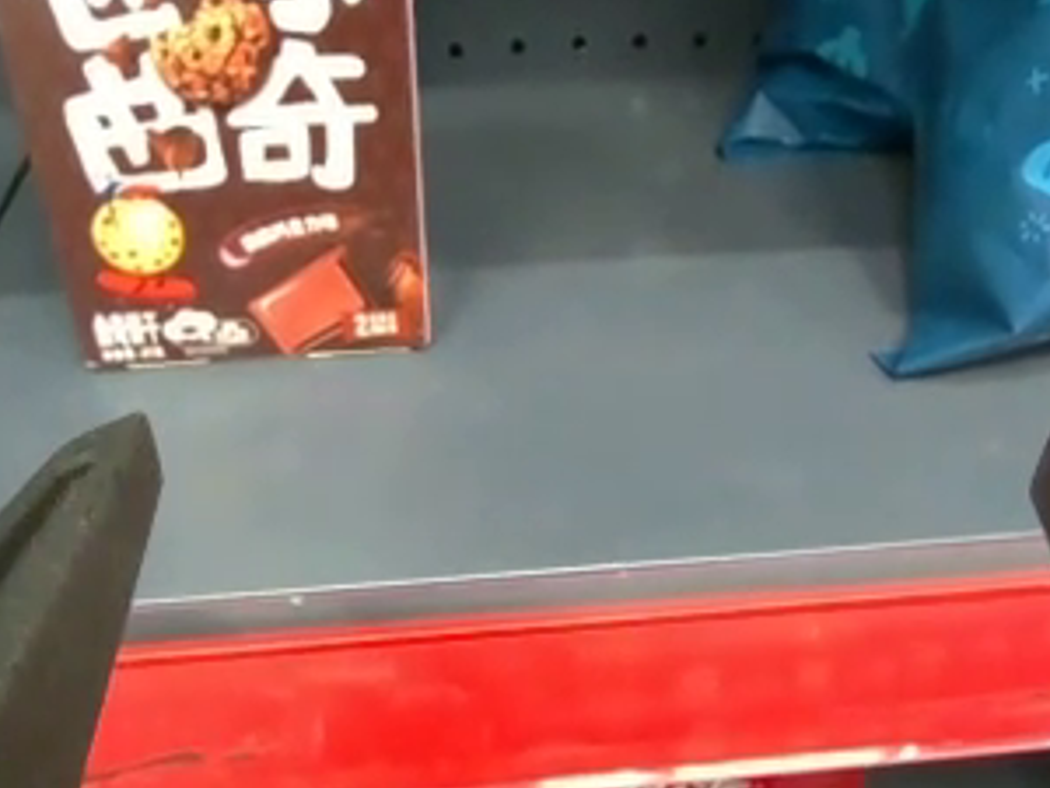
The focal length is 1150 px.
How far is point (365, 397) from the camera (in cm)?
29.9
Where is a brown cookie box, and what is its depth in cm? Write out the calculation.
Pixel: (232, 106)
Endpoints: (18, 117), (413, 95)
Size in the image = √((413 − 18)² + (117 − 95)²) = 396 px
Physical size ≈ 9.4 cm
Distance from the camera = focal length × physical size ÷ size in the image = 1150 × 9.4 ÷ 396 = 27.3 cm
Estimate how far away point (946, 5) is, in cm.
32.0
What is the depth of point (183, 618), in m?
0.24
